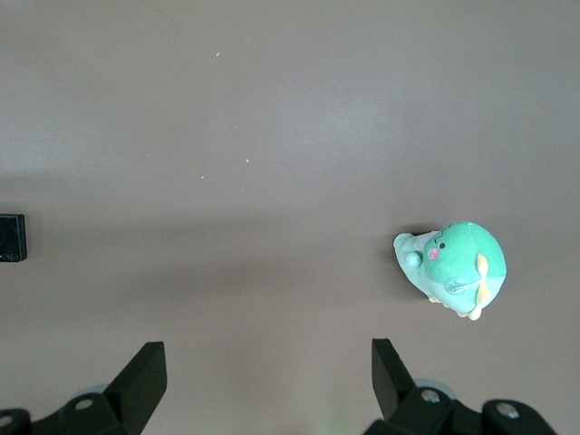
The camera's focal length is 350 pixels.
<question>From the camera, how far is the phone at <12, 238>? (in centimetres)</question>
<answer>60.0 centimetres</answer>
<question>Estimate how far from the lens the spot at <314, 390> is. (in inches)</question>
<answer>26.3 inches</answer>
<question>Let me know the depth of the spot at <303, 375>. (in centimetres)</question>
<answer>66.2 centimetres</answer>
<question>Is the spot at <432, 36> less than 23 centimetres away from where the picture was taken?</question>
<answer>No</answer>
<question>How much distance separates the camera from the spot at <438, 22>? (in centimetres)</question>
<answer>57.0 centimetres</answer>
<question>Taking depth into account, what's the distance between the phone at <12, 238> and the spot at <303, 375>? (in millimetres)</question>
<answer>572 millimetres</answer>
